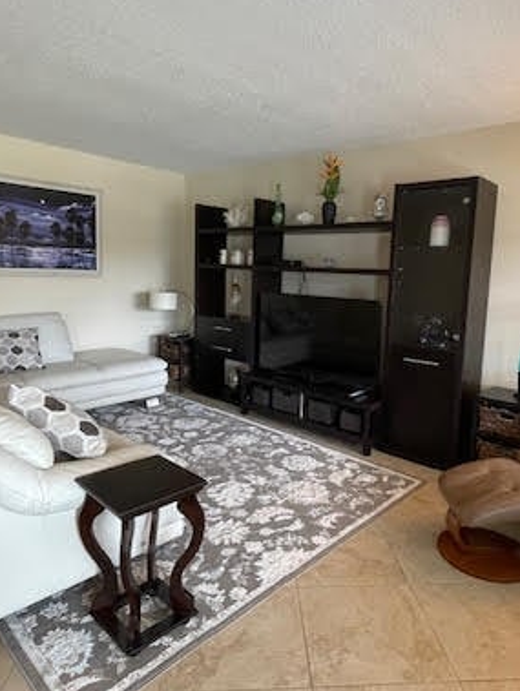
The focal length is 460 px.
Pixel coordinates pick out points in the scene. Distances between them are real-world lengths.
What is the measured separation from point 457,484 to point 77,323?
4.00 metres

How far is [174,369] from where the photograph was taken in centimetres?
519

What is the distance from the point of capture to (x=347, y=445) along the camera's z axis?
12.0 ft

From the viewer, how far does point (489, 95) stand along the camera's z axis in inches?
106

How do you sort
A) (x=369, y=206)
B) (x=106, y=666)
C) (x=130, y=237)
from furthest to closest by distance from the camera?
(x=130, y=237)
(x=369, y=206)
(x=106, y=666)

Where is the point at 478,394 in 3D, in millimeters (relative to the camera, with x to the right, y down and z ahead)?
(1577, 351, 3226)

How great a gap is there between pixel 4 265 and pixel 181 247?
6.36 ft

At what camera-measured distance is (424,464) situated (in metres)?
3.35

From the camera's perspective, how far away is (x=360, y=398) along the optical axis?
3557 millimetres

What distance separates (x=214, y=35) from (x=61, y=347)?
3074 mm

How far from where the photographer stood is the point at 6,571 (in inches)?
67.8

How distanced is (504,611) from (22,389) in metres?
2.33

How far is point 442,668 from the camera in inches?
64.2

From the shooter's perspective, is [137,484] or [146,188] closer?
[137,484]

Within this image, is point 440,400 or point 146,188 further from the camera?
point 146,188

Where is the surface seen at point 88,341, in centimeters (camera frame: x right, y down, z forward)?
(-180, -4, 504)

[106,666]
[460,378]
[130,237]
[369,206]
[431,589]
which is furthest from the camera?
[130,237]

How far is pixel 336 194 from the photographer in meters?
3.93

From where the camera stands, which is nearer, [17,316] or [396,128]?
[396,128]

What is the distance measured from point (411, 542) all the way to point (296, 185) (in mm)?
3319

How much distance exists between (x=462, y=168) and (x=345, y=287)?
133 centimetres

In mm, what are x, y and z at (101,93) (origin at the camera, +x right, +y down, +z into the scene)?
(-1006, -1620, 3023)

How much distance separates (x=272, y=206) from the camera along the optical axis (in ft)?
14.4
